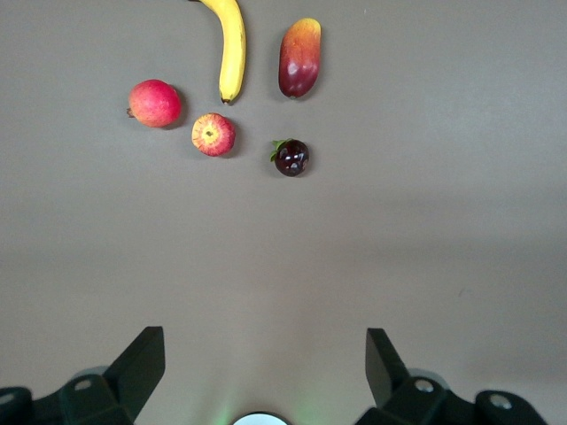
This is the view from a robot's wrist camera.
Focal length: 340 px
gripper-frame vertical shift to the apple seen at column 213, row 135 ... Up by 158 mm
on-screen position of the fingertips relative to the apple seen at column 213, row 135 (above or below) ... Below
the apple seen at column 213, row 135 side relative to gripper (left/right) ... Left
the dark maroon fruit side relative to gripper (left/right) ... Right
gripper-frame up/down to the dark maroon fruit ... Up by 126 mm
